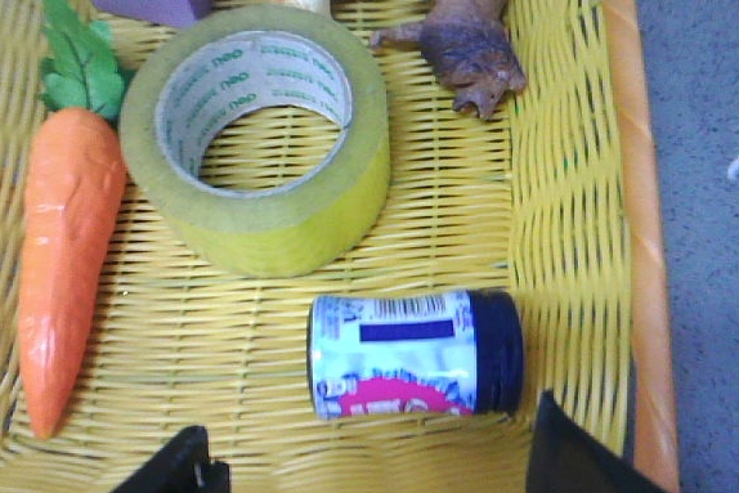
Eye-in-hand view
With x increasing to the right across the image, is the x-coordinate of the tape less than that of the toy carrot?
No
Splitting the image down the middle, would the left piece hold less or more of the tape than the right piece?
More
To measure how far the toy carrot is from the gripper, holding the tape's zero end at the gripper, which way would the tape run as seen from the camera, left or right?
Left
If fog creeps into the image from the top edge, which of the tape or the toy carrot is swallowed first?
The tape
Sorting the toy carrot and the tape by pixel row counted from the top, smallest first, which ends up first in the list: the toy carrot or the tape?
The tape
Should a centred tool travel away from or towards the right side of the frame to grab the yellow woven basket at (533, 202)?
Towards
